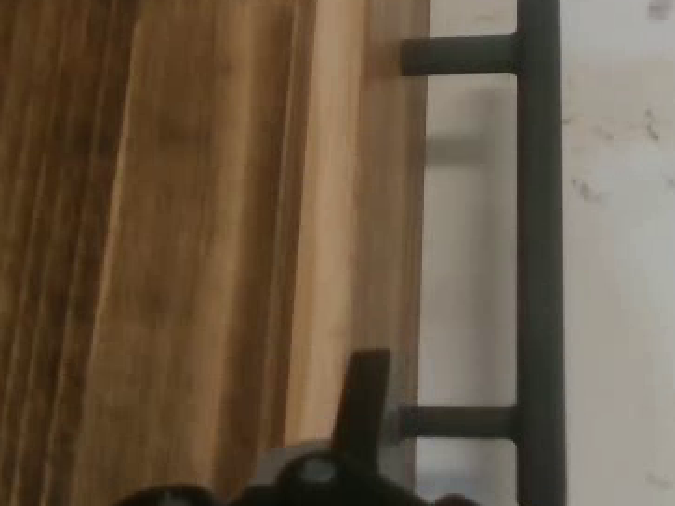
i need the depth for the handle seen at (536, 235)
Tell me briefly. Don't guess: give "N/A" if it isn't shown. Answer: 0.354 m.
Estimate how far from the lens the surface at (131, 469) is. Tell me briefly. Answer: Close to 0.295 m.
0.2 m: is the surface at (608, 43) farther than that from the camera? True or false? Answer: true
